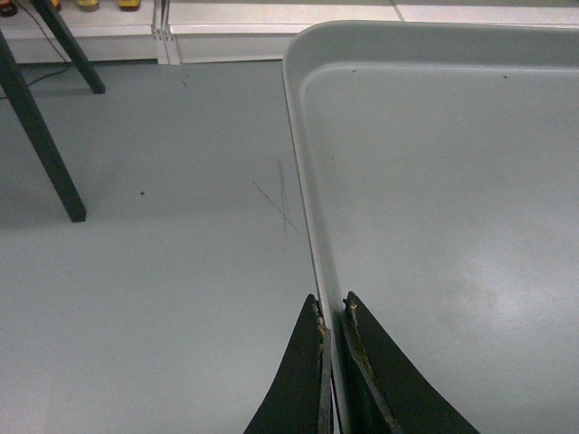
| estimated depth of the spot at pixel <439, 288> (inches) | 4 |
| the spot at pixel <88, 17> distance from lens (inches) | 50 |
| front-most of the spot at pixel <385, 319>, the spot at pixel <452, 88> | spot at pixel <385, 319> |
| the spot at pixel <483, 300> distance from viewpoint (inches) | 4 |
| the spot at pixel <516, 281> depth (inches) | 5 |
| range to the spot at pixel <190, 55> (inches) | 56 |
